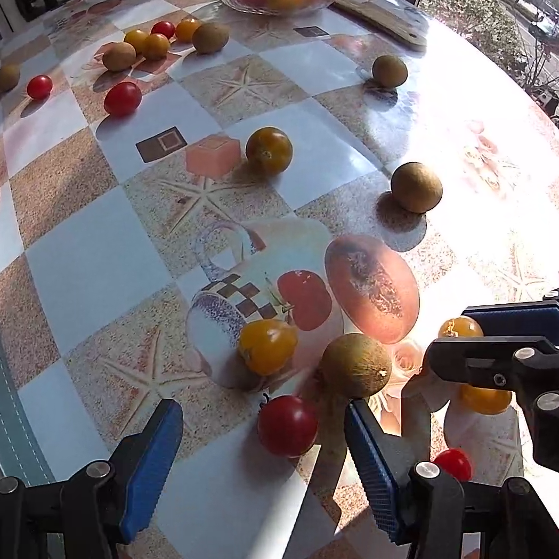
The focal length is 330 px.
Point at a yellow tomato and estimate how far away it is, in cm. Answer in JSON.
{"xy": [266, 341], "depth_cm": 11.7}
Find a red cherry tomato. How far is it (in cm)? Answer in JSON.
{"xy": [287, 426], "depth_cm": 11.0}
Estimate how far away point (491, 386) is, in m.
0.09
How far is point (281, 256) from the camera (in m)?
0.14
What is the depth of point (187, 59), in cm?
17.8
